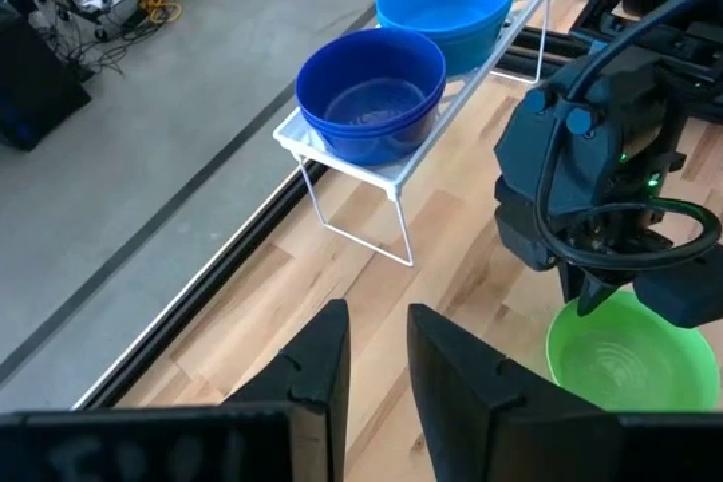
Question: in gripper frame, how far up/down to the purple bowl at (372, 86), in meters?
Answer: 0.057 m up

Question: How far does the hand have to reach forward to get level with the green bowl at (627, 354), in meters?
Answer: 0.226 m

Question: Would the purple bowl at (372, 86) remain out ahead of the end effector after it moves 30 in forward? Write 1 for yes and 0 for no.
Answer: 0

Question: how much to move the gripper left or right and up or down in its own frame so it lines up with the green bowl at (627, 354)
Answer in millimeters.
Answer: 239 mm to the right, 163 mm down

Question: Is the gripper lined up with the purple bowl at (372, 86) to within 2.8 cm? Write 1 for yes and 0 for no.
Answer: 0

